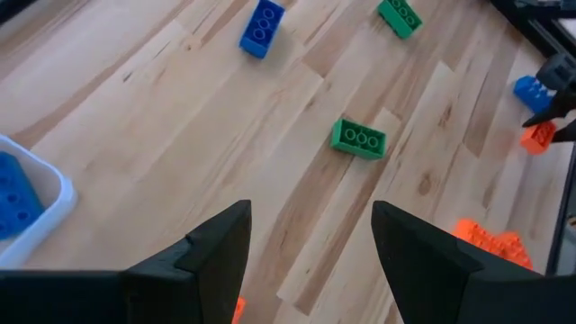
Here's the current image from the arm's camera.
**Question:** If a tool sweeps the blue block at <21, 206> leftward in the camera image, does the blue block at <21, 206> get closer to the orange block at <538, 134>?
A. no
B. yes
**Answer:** A

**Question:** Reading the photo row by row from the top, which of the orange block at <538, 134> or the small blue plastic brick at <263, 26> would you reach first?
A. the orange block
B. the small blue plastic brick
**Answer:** B

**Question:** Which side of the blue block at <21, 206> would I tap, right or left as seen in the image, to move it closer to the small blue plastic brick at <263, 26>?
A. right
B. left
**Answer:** B

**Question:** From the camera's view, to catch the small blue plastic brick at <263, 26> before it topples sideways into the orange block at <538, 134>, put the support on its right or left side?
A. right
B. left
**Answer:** A

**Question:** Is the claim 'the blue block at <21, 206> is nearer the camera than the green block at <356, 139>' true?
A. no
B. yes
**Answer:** B

